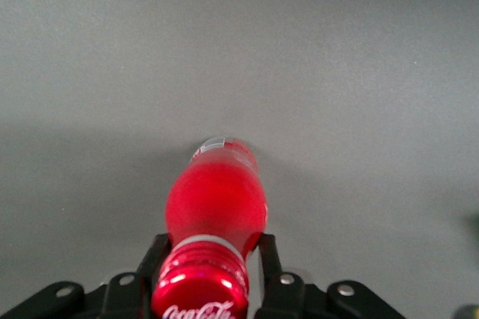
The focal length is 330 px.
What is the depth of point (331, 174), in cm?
27.8
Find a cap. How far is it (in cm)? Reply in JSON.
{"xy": [200, 297], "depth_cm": 9.9}
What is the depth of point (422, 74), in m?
0.268
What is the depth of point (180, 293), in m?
0.099
